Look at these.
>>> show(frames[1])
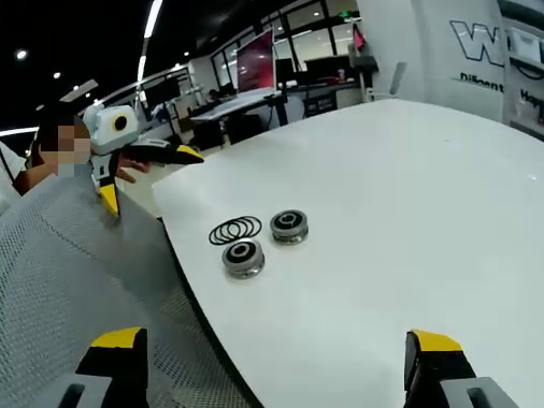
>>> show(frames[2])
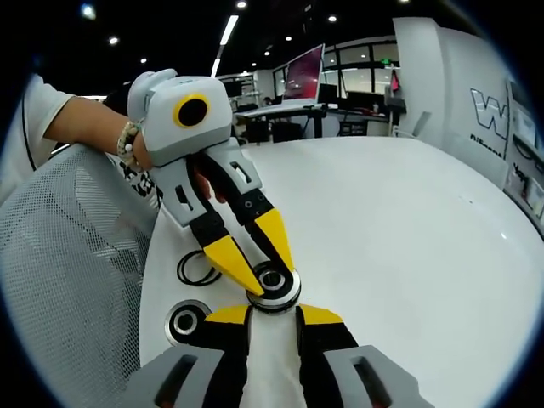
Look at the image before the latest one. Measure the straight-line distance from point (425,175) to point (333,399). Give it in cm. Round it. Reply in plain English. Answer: ~31 centimetres
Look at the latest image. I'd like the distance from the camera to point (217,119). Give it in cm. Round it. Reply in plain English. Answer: I'd estimate 11 centimetres.
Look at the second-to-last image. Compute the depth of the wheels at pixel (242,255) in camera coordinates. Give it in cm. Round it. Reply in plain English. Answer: Estimated at 21 centimetres.
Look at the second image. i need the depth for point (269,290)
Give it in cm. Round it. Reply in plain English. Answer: Its depth is about 12 centimetres.
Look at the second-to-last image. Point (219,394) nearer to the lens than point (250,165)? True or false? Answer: true
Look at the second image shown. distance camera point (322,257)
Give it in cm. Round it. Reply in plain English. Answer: About 16 centimetres from the camera.
